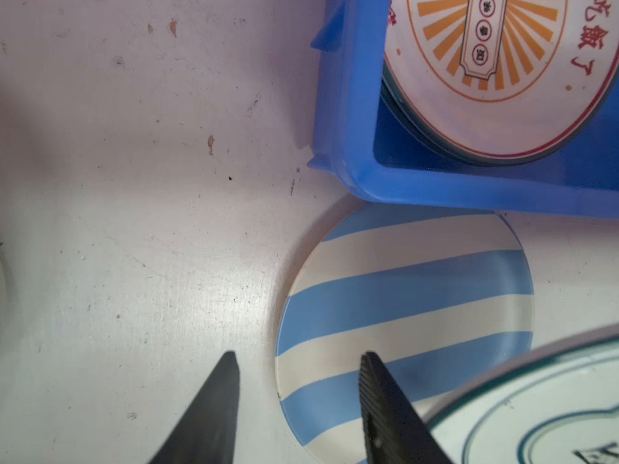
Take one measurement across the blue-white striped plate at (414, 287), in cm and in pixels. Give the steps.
Actual span ≈ 20.4 cm
Opposite edges: (281, 407), (508, 227)
Span in pixels = √((508 − 281)² + (407 − 227)²) = 290 px
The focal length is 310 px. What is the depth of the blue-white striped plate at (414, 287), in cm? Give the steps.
Distance = focal length × actual span ÷ span in pixels = 310 × 20.4 ÷ 290 = 21.8 cm
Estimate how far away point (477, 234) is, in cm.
23.4
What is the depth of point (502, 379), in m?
0.109
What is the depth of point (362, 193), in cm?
11.2
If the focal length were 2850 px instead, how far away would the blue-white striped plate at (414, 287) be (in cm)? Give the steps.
Distance = focal length × actual span ÷ span in pixels = 2850 × 20.4 ÷ 290 = 200.5 cm
